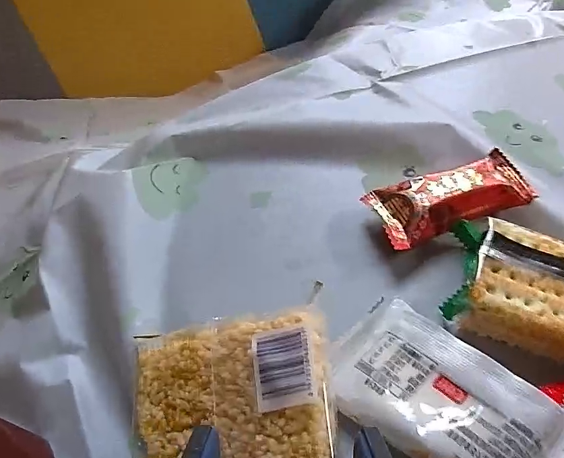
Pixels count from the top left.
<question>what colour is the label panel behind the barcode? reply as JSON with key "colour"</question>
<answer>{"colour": "white"}</answer>
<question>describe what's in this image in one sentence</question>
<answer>Several packaged snacks, including a puffed-grain block, crackers, a small red wrapper and a white packet, lie on a wrinkled white cloth printed with smiling green shapes.</answer>
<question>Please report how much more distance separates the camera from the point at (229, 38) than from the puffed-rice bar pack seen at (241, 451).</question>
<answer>62.9 cm.</answer>
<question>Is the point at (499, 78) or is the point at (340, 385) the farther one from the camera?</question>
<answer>The point at (499, 78).</answer>
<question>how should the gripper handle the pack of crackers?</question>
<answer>Grip it gently by its sides with low force so the crackers don't break.</answer>
